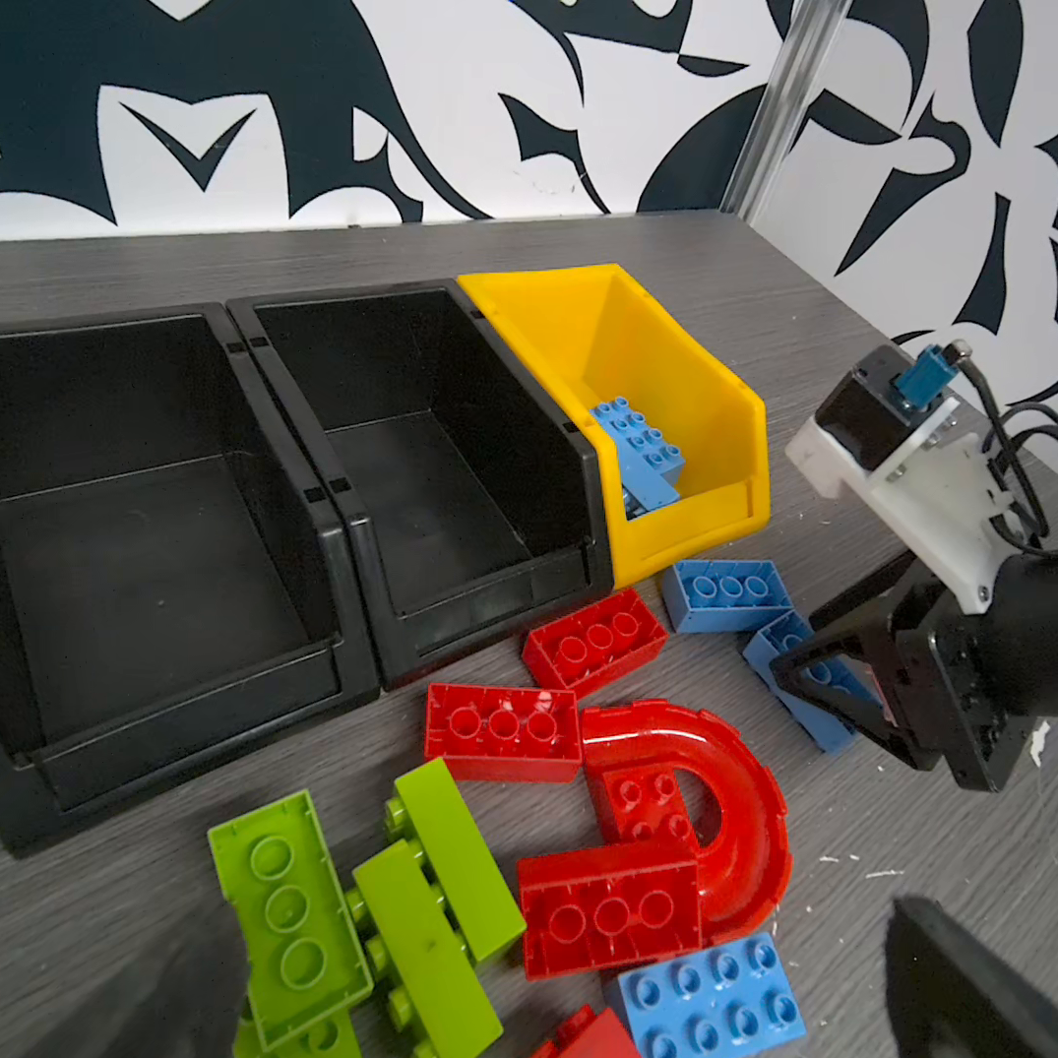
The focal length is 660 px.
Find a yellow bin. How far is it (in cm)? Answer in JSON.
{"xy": [588, 330], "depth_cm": 44.2}
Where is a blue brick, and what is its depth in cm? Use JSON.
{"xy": [706, 1006], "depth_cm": 23.3}
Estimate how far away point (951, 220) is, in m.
0.652
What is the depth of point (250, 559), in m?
0.317
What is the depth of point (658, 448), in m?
0.407
